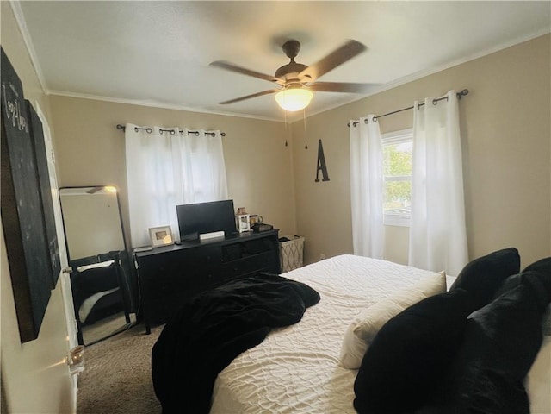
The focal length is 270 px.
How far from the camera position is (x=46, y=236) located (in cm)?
121

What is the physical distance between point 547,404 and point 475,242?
2.18 meters

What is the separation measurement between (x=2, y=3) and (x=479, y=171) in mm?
3515

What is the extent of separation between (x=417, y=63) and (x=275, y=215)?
2.77m

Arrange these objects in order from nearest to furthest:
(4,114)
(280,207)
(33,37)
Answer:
(4,114), (33,37), (280,207)

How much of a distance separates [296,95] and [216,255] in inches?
81.6

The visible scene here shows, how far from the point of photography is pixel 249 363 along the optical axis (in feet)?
4.21

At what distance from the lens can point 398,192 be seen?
328 centimetres

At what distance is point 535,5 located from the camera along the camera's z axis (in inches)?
69.3

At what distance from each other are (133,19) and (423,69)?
2.60 m

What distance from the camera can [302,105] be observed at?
79.4 inches

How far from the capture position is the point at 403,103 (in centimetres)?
304

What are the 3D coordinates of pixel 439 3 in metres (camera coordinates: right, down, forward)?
(1.02, -1.26, 1.67)

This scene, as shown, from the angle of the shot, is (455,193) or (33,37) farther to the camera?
(455,193)

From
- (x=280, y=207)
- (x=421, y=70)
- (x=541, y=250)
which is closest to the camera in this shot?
(x=541, y=250)

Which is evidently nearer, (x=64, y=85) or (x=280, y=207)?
(x=64, y=85)

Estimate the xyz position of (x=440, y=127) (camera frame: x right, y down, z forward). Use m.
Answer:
(1.66, -0.80, 2.71)

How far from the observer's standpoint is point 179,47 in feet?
6.52

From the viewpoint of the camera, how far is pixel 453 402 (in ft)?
2.56

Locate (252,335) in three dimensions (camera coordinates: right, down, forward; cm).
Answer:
(-12, 68, 143)

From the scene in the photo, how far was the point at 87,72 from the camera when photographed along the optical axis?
2.38 meters

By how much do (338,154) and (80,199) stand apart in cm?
318

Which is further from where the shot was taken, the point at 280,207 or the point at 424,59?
the point at 280,207
